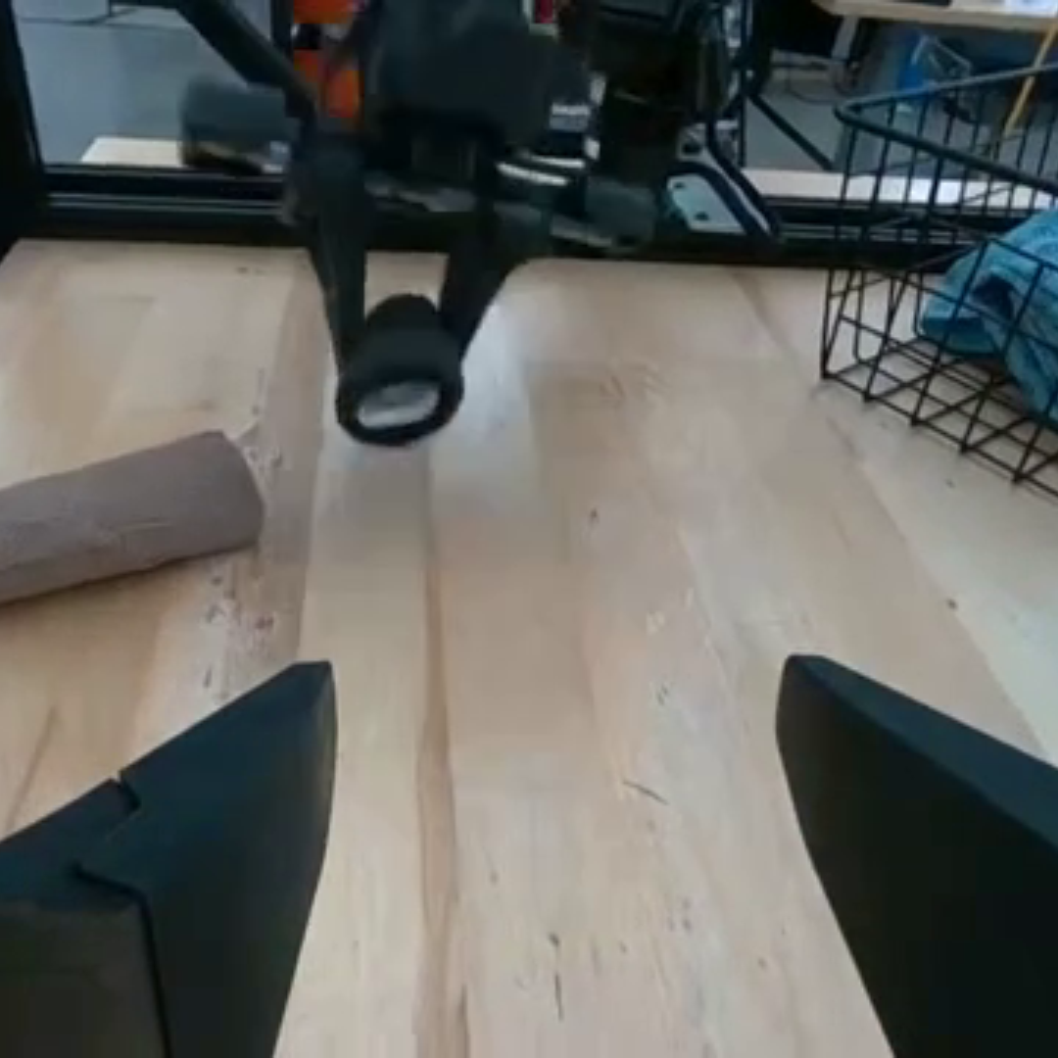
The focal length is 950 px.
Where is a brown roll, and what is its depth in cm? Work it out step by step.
Position in the image: (121, 515)
Edge pixels: (79, 470), (105, 576)
Apparent size = sqrt((105 - 79)^2 + (576 - 470)^2) = 109 px
Actual size: about 3.7 cm
Distance = focal length * actual size / apparent size = 950 * 3.7 / 109 = 32.2 cm
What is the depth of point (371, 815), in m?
0.263
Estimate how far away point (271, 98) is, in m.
0.332
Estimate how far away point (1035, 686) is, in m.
0.318
